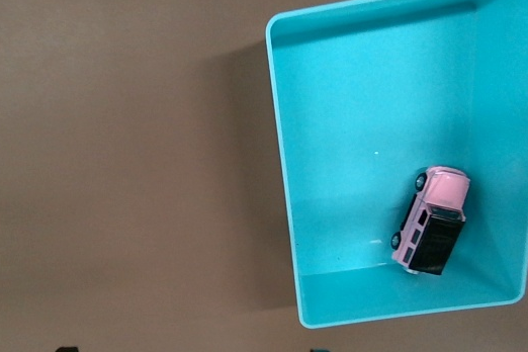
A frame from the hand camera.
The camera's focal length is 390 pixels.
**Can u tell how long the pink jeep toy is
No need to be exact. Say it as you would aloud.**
Five inches.

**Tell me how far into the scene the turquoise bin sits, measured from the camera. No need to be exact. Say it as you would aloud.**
Sixteen inches.

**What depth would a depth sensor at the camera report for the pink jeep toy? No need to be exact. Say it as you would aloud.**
Sixteen inches.

